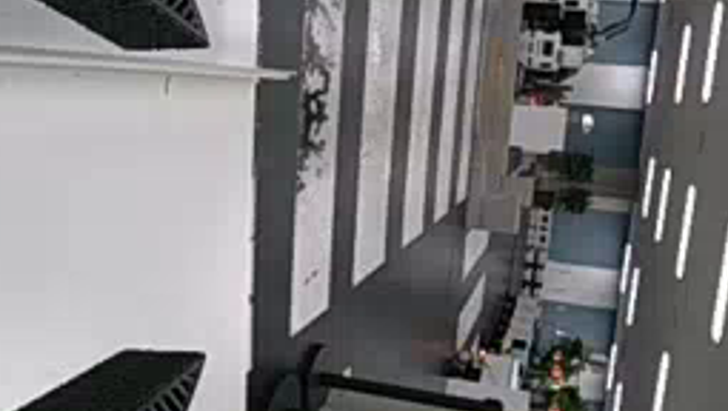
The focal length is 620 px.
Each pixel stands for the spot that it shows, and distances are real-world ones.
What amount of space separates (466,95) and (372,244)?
108.91 inches

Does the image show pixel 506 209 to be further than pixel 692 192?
No

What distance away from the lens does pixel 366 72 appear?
314.1cm

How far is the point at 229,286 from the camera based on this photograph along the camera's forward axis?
2.085ft

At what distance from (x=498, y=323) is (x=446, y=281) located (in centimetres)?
592.1

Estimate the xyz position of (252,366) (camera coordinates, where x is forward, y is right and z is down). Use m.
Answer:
(2.364, -0.409, 0.603)

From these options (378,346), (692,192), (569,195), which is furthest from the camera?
(569,195)

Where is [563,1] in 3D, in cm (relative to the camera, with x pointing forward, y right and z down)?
(859.6, 286.6, -292.9)

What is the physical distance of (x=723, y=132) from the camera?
6563mm

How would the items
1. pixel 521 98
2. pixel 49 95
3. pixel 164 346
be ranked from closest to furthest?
1. pixel 49 95
2. pixel 164 346
3. pixel 521 98

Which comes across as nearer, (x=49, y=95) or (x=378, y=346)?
(x=49, y=95)

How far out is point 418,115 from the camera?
4168 mm

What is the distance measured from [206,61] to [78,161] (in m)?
0.167

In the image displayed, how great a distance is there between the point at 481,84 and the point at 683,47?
516.8 cm

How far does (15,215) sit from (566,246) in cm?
1446.4

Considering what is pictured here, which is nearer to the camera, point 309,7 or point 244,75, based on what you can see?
point 244,75

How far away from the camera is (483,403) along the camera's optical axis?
268.5 centimetres

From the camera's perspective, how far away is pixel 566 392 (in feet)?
33.091

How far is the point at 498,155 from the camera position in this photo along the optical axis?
7.295m

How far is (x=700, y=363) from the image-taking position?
6.284 m

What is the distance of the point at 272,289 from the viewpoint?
2.434m

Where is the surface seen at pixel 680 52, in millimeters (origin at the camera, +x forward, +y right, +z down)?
(9772, 5259, -2541)

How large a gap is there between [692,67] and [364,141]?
297.18 inches
